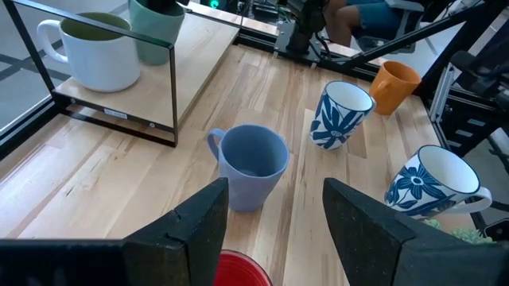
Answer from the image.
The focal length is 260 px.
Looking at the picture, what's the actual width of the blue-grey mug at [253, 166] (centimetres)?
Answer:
9.3 cm wide.
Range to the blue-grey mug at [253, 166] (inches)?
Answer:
15.5 in from the camera.
